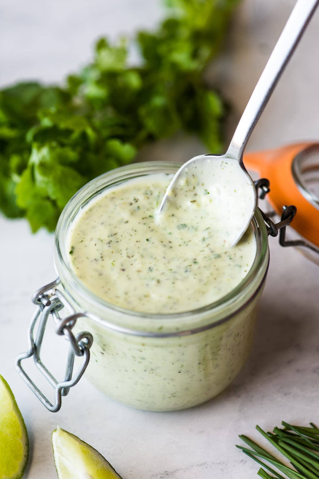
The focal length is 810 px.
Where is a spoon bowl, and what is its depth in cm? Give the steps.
Location: (216, 191)
Opposite edges: (180, 169), (251, 217)
Size in pixels = √((251 − 180)² + (217 − 169)²) = 86 px
True size ≈ 3.9 cm
Distance from the camera = focal length × true size / size in pixels = 810 × 3.9 / 86 = 36.7 cm
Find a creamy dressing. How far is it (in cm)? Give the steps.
Location: (160, 244)
Opposite edges: (68, 249), (254, 240)
Size in pixels = √((254 − 68)² + (249 − 240)²) = 186 px
True size ≈ 8.2 cm
Distance from the camera = focal length × true size / size in pixels = 810 × 8.2 / 186 = 35.7 cm
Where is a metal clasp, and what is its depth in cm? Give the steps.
Location: (64, 328)
Opposite edges: (54, 280), (55, 412)
Size in pixels = √((55 − 54)² + (412 − 280)²) = 132 px
True size ≈ 5.7 cm
Distance from the camera = focal length × true size / size in pixels = 810 × 5.7 / 132 = 35.0 cm
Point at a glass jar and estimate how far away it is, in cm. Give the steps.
Location: (153, 338)
Opposite edges: (55, 267), (239, 371)
Size in pixels = √((239 − 55)² + (371 − 267)²) = 211 px
True size ≈ 9.1 cm
Distance from the camera = focal length × true size / size in pixels = 810 × 9.1 / 211 = 34.9 cm
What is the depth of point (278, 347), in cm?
40.9
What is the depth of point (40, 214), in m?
0.440
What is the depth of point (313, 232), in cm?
39.8
